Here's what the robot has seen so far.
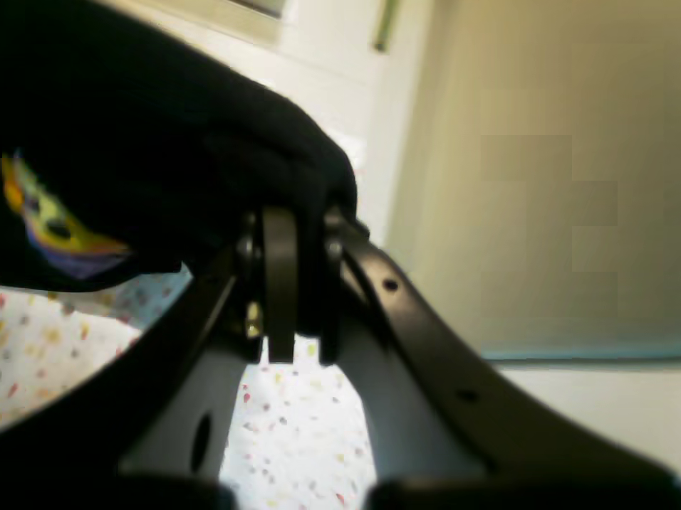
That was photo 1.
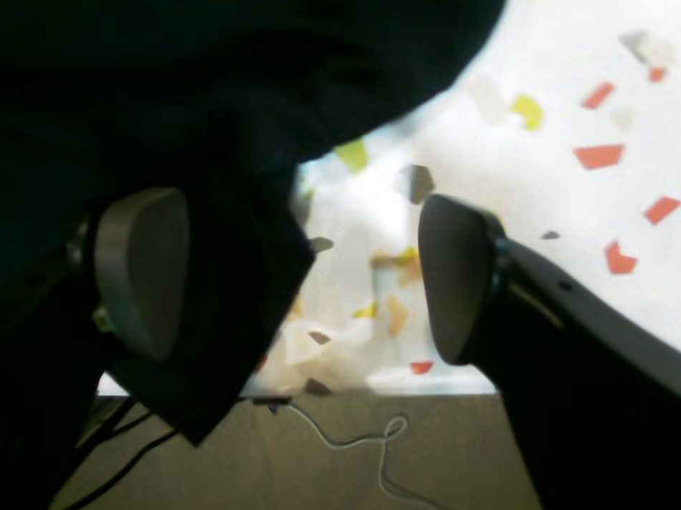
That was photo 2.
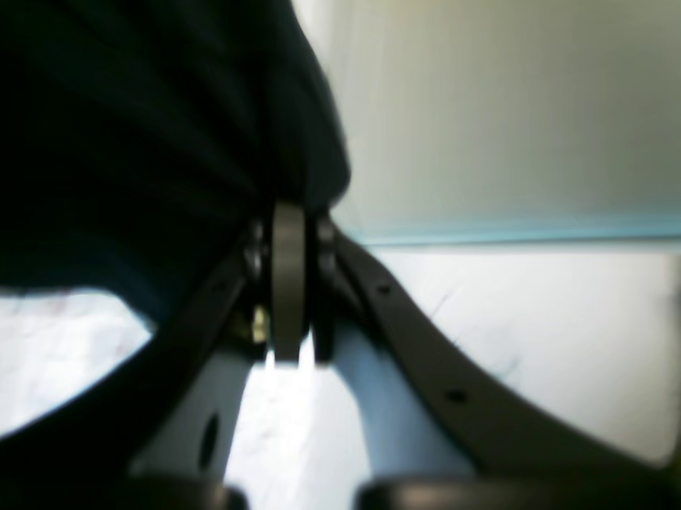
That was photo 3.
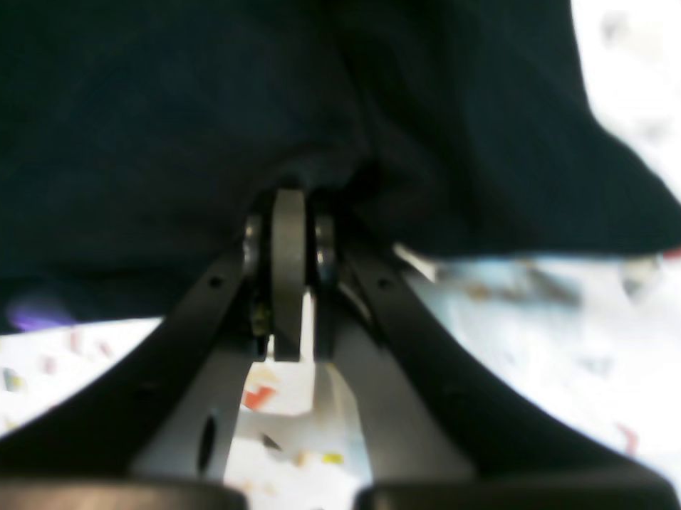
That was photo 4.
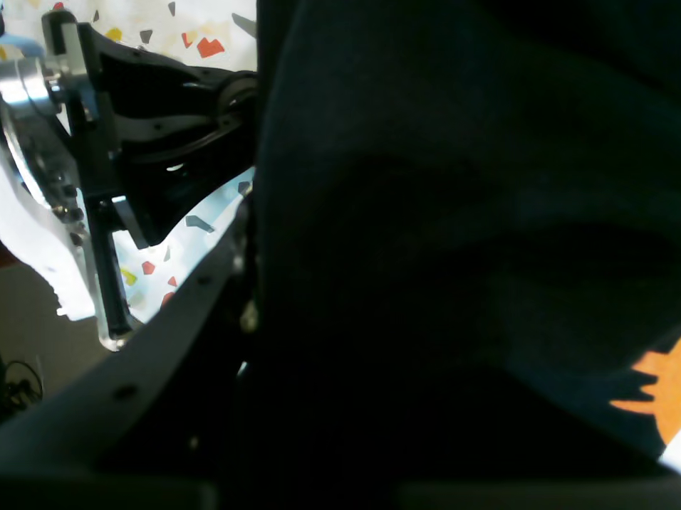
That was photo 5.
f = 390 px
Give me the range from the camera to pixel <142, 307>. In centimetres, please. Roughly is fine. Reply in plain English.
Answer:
Roughly 24 cm.
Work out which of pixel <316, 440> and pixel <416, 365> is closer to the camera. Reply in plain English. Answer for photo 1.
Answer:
Closer: pixel <416, 365>
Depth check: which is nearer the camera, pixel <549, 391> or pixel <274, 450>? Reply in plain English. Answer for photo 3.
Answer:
Pixel <274, 450>, by the look of it.
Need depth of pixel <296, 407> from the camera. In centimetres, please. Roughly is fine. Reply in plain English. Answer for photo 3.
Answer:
Approximately 42 cm.
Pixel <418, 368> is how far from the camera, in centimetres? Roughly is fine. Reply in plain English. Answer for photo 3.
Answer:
Roughly 6 cm from the viewpoint.
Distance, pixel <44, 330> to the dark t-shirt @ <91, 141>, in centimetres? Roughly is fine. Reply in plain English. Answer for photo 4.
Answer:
My estimate is 10 cm.
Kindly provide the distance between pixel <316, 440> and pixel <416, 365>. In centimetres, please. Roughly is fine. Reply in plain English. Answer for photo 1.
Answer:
It comes to 47 cm.
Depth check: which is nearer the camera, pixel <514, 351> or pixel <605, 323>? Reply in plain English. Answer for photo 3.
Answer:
Pixel <514, 351>.
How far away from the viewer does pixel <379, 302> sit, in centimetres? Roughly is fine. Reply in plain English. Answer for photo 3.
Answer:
The depth is 8 cm.
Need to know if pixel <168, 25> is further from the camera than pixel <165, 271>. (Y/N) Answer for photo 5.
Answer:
N
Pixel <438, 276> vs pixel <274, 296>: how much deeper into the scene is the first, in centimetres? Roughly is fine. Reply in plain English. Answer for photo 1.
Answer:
Approximately 42 cm.
